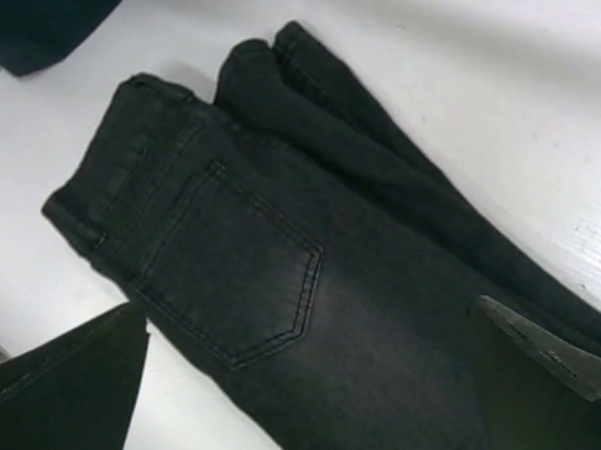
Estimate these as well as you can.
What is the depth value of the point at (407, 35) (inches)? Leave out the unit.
17.6
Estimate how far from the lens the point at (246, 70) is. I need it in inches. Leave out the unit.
17.6
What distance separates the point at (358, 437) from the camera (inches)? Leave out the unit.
14.4
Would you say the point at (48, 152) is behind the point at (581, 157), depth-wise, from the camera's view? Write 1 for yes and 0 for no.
1
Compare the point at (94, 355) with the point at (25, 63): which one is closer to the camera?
point at (94, 355)
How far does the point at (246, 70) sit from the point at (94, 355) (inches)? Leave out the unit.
14.1
